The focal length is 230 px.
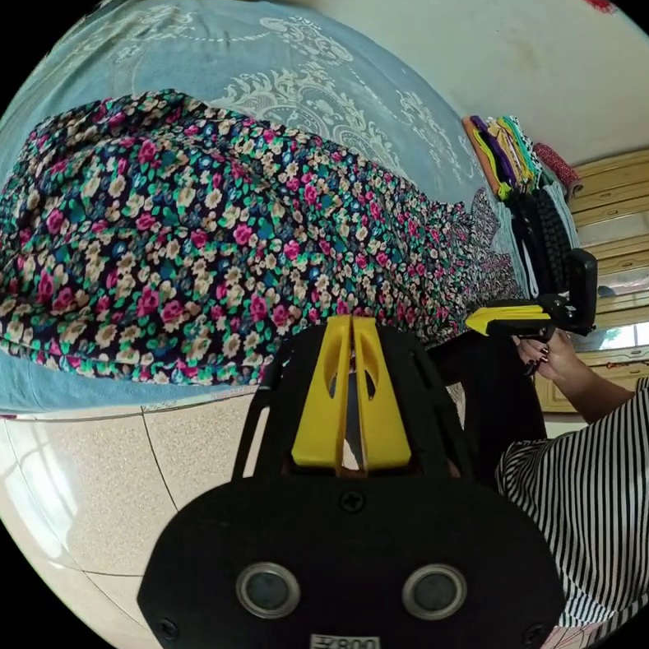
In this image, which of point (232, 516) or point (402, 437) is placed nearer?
point (232, 516)

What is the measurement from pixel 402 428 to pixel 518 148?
1.267m

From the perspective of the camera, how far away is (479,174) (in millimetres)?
655

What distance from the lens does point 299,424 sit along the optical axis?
2.82 inches

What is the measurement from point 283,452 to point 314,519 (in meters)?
0.024

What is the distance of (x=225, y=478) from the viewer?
2.067 feet

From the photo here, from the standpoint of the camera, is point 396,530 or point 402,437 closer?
point 396,530

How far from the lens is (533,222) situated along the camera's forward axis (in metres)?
0.621

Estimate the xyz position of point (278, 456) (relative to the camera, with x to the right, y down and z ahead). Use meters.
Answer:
(-0.015, 0.039, 0.063)

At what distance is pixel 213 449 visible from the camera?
0.631 metres

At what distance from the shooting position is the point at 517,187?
65.4 centimetres

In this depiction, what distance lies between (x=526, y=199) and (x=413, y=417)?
1.135 m

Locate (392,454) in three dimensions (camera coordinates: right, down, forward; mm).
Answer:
(20, 39, 61)

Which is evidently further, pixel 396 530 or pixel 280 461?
pixel 280 461

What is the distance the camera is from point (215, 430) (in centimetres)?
64.8

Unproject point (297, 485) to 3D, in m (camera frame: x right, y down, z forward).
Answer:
(-0.008, 0.041, 0.051)

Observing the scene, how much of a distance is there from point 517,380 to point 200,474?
948mm

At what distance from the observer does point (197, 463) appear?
595mm

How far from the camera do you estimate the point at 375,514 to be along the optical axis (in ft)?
0.140

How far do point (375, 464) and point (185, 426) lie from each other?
2.453 feet
